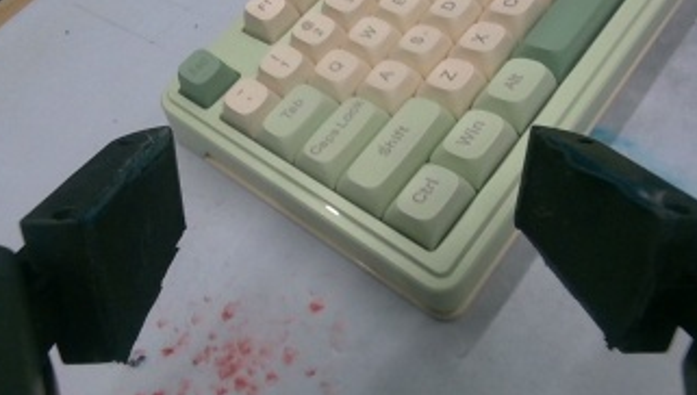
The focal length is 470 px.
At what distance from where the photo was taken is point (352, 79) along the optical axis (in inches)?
6.54

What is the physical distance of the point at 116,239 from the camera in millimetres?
76

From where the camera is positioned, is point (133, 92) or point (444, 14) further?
point (133, 92)

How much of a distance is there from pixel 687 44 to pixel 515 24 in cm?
6.6

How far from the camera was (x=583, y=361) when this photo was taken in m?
0.13

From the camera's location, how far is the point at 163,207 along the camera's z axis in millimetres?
94

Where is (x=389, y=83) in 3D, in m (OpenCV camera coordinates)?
(0.014, -0.038, 0.158)

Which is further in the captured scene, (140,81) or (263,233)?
(140,81)

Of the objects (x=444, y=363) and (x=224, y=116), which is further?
(x=224, y=116)

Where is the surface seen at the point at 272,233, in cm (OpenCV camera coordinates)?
(-2.9, 1.3, 17.7)

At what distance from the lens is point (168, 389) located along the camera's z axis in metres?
0.15

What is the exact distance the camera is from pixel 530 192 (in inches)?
3.95

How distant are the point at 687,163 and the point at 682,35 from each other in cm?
5.6

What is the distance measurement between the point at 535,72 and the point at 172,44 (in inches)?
7.78

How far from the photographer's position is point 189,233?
18.6 centimetres

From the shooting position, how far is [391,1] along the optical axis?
0.585 feet

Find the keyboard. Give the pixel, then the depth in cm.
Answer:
[431, 24], 17.1 cm

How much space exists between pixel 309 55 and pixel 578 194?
0.384 feet
